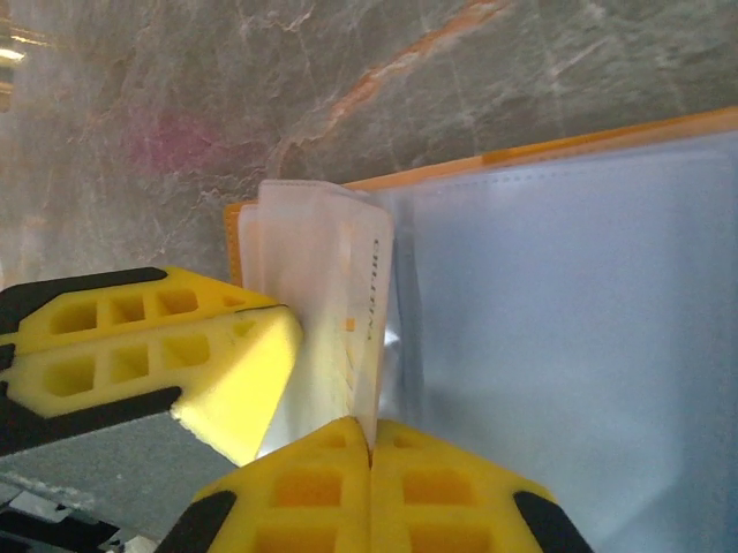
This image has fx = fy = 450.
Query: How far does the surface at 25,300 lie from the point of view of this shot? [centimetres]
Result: 11.1 centimetres
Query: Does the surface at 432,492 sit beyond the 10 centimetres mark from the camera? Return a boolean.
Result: false
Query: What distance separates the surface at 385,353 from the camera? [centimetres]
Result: 10.8 centimetres
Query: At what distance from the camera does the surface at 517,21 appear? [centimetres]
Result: 8.5 centimetres
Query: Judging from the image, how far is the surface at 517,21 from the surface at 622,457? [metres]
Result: 0.082 metres
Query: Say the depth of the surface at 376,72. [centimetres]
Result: 10.9 centimetres
